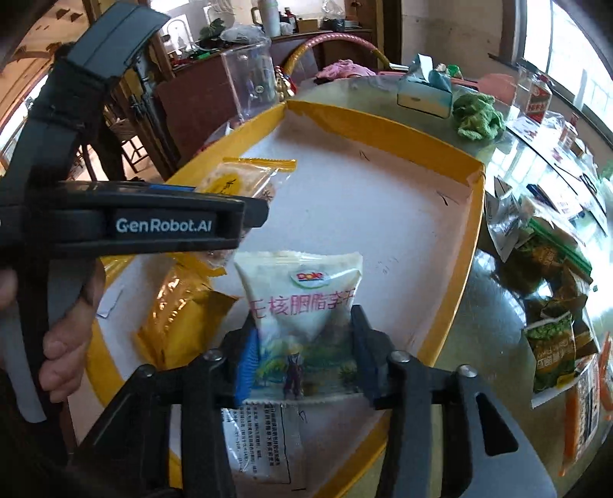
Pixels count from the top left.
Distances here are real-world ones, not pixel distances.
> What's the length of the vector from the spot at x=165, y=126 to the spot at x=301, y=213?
114.9 centimetres
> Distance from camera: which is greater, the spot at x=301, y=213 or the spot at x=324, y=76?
the spot at x=324, y=76
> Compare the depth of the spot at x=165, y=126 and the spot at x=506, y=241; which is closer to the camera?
the spot at x=506, y=241
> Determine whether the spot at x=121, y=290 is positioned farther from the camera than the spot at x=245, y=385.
yes
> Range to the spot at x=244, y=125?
21.3 centimetres
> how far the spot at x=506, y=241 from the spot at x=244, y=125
27.9 centimetres
